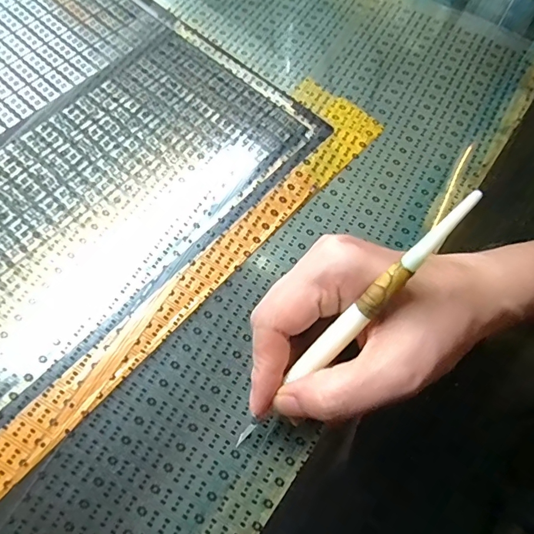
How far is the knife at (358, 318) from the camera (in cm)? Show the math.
Opposite edges: (240, 434), (482, 192)
Physical size across the view ≈ 14.4 cm
Size in pixels = √((482 − 240)² + (434 − 192)²) = 342 px
Focal length ≈ 440 px
Depth = focal length × physical size / size in pixels = 440 × 14.4 / 342 = 18.5 cm
